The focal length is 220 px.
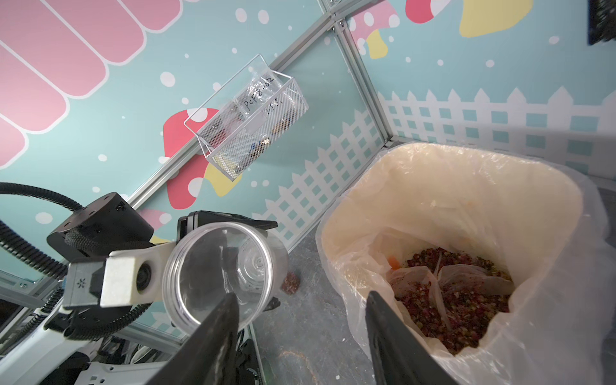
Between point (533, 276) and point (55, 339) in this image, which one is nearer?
point (533, 276)

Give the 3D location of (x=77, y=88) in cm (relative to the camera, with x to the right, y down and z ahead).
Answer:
(-47.6, -19.2, 45.3)

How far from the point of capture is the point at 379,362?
0.236 ft

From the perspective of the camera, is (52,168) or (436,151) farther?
(52,168)

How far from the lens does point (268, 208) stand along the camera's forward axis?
72.5cm

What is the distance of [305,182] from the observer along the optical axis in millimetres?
753

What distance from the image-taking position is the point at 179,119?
1.786 ft

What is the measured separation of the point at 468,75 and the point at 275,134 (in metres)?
0.432

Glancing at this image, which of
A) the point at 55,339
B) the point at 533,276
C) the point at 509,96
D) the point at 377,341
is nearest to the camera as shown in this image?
the point at 377,341

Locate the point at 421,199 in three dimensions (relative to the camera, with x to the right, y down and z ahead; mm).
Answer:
(190, 19, 347)

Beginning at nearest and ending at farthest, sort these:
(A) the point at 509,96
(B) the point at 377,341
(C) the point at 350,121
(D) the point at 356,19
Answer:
(B) the point at 377,341, (A) the point at 509,96, (D) the point at 356,19, (C) the point at 350,121

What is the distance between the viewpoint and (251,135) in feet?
1.555

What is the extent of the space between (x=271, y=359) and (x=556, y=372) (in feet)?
1.736

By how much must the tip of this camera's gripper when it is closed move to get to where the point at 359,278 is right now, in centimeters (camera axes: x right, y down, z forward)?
(5.9, 4.0, 13.3)

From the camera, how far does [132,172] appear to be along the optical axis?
0.537 metres

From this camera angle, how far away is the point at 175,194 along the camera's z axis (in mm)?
594

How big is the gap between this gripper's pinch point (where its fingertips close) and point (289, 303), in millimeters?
552

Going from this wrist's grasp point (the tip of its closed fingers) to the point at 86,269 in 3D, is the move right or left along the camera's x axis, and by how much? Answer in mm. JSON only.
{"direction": "left", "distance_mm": 145}

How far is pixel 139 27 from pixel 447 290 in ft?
2.573

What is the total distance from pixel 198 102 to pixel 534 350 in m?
0.656

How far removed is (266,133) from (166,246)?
13.39 inches

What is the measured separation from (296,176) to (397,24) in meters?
0.462

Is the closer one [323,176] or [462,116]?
[462,116]

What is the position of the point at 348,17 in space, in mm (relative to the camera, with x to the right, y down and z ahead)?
(126, -435, 596)

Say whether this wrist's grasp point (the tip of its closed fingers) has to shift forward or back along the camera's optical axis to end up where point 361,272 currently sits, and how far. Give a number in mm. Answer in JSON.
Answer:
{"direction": "forward", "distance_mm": 137}

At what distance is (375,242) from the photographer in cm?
29.8

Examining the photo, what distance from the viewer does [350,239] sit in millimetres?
296
